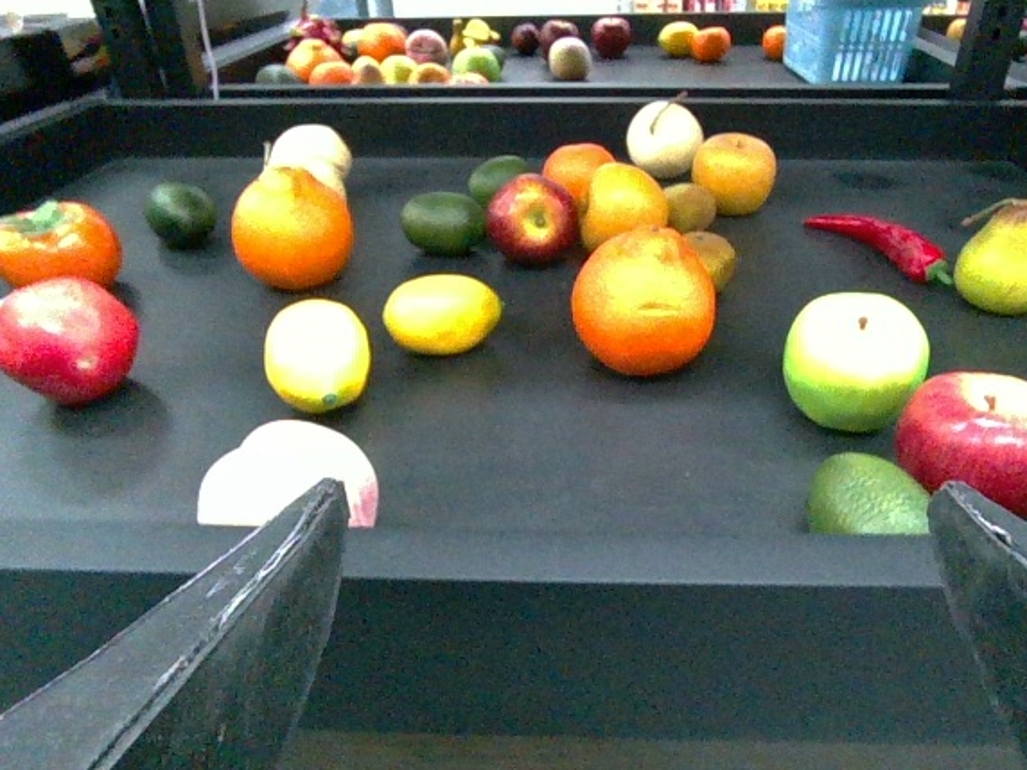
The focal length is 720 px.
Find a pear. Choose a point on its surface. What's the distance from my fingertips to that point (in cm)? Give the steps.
Where the fingertips would meet: pixel (630, 508), depth ≈ 10.0 cm
Pear: pixel (1006, 259), depth ≈ 55.0 cm
Forward = object depth - fingertip depth = 55.0 - 10.0 = 45.0 cm
Right of the fingertips ≈ 32.7 cm
Down from the fingertips ≈ -9.1 cm
Total distance = √(forward² + right² + down²) = √(45.0² + 32.7² + (-9.1)²) = 56.4 cm
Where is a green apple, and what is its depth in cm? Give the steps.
Location: (855, 356)
Edge pixels: (781, 363), (929, 363)
Size in the image = 929 - 781 = 148 px
Real size ≈ 8.3 cm
Distance = focal length · real size / size in the image = 720 · 8.3 / 148 = 40.4 cm
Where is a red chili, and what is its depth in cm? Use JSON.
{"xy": [880, 241], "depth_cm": 66.5}
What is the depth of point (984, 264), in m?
0.559
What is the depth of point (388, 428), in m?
0.445
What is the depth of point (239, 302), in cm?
59.4
